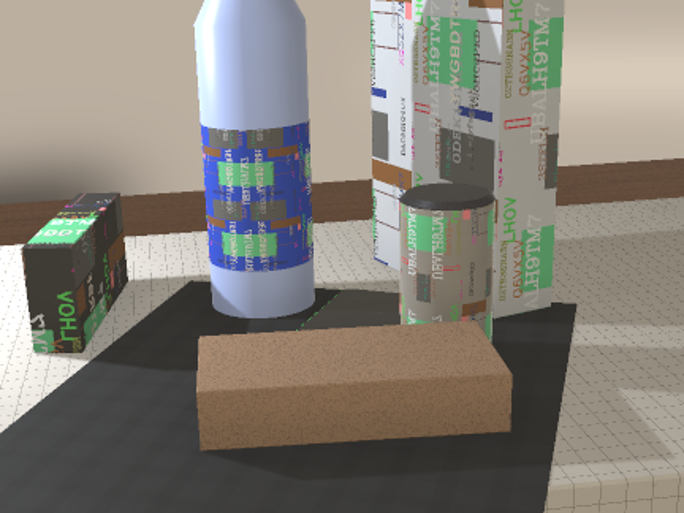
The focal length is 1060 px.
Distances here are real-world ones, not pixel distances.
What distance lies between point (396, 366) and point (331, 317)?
0.187 metres

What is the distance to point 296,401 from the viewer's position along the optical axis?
2.089ft

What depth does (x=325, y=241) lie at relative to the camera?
108.5cm

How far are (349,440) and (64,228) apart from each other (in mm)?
317

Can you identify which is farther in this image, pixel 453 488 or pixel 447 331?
pixel 447 331

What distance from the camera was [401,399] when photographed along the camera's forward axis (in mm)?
644

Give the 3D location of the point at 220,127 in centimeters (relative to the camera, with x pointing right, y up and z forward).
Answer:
(-9.4, 10.1, 82.8)

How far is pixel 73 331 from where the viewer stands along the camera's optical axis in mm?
797

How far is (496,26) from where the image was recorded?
793 millimetres

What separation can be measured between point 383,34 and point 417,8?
0.060 meters

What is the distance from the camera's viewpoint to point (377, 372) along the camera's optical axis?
65.1 centimetres

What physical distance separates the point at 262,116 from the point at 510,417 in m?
0.312

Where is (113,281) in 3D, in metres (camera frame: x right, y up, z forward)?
(-0.198, -0.021, 0.909)

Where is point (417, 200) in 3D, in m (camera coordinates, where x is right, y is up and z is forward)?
(0.051, 0.038, 0.729)

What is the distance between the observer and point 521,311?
864 mm

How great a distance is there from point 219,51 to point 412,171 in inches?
8.35

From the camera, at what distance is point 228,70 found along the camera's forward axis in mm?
812

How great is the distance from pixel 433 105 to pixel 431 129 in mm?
20

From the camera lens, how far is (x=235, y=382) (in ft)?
2.102
